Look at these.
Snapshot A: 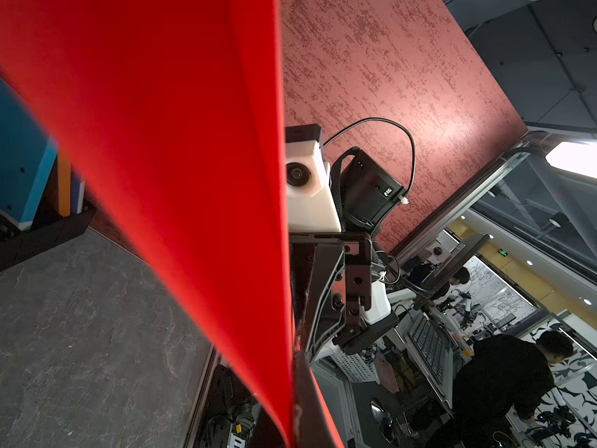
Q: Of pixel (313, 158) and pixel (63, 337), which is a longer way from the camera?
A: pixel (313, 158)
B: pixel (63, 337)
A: B
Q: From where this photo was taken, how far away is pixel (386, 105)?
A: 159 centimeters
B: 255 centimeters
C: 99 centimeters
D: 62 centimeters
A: D
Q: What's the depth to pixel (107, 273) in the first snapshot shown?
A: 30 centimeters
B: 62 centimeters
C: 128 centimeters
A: B
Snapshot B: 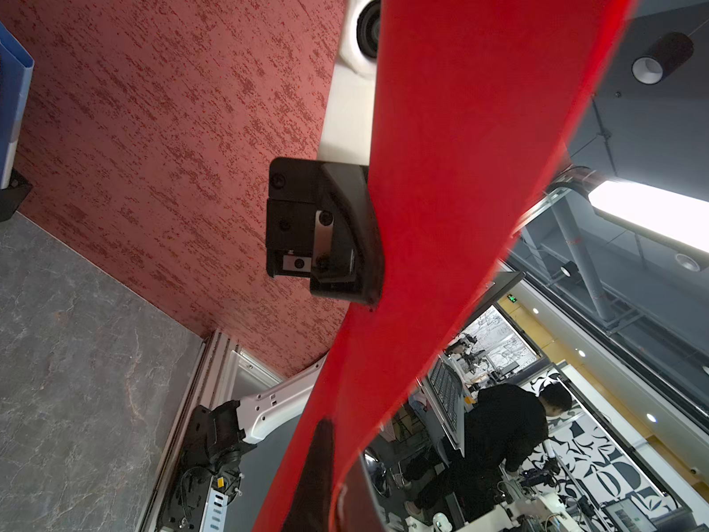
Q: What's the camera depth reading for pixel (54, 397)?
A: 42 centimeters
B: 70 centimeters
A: A
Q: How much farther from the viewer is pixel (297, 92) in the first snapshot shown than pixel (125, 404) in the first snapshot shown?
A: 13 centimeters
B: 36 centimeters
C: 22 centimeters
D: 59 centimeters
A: A
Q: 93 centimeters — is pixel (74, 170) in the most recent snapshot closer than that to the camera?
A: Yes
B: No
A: A
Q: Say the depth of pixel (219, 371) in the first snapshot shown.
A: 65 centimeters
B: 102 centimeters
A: A
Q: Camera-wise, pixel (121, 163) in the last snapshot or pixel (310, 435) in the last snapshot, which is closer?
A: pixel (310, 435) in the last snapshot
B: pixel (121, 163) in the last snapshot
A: A
